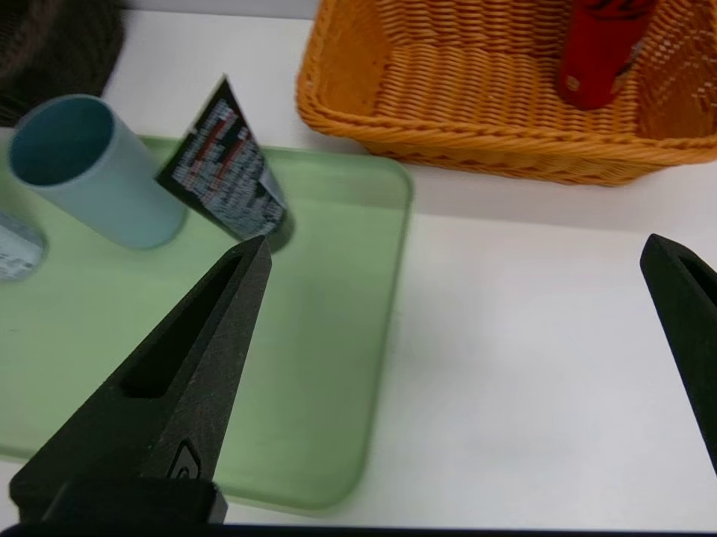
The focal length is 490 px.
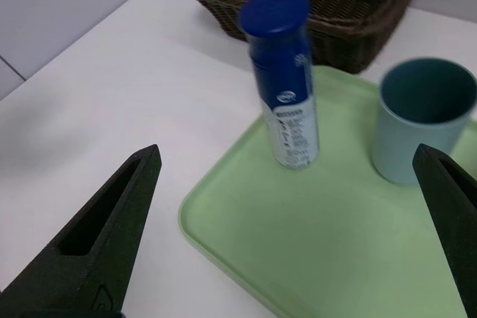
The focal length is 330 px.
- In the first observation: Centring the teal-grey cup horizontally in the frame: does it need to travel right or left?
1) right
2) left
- 1
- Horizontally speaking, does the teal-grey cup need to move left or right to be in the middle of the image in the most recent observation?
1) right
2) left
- 2
